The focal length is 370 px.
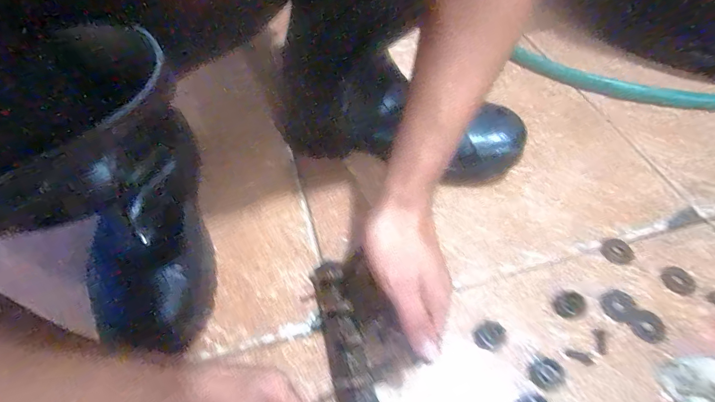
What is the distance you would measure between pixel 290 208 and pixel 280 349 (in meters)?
0.15

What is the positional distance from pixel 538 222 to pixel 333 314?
9.52 inches

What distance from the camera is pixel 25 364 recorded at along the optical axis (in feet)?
1.02

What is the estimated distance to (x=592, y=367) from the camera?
1.052 feet

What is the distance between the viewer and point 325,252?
386 mm

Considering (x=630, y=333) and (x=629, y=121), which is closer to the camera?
(x=630, y=333)

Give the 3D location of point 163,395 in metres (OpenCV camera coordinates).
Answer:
(-0.162, 0.162, 0.303)

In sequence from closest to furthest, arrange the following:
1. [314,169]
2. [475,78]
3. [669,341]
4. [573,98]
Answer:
[475,78], [669,341], [314,169], [573,98]

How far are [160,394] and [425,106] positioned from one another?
31.2cm

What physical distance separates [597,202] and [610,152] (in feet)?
0.28

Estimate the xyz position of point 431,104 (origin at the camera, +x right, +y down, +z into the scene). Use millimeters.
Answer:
(48, -64, 244)

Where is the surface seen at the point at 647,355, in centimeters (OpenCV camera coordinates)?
(24.6, 13.2, 32.4)

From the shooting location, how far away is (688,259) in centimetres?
37.8

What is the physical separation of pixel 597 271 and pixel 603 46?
382mm

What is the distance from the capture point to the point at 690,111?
484 mm

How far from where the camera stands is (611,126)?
48.2cm

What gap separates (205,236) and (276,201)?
3.51 inches

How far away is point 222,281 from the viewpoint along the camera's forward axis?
370 mm

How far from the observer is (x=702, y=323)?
1.107 feet

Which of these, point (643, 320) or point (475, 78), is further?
point (643, 320)

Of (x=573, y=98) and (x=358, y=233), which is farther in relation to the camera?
(x=573, y=98)

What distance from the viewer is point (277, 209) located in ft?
1.39

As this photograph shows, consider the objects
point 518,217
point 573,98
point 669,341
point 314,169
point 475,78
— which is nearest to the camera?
point 475,78
